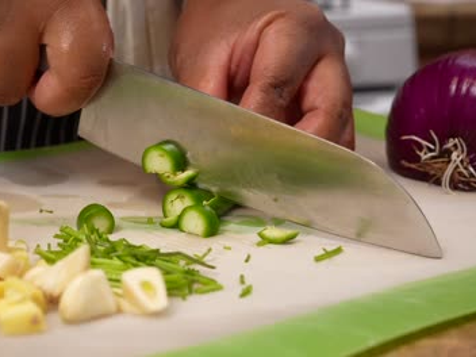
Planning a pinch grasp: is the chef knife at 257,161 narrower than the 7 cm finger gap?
Yes.
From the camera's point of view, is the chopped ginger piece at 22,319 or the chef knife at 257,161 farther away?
The chef knife, I'd say.
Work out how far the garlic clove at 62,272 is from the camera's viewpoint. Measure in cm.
Somewhere near 65 cm.
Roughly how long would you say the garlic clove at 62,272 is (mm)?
26 mm or so.
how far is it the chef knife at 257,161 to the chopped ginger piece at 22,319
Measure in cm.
My estimate is 19 cm.
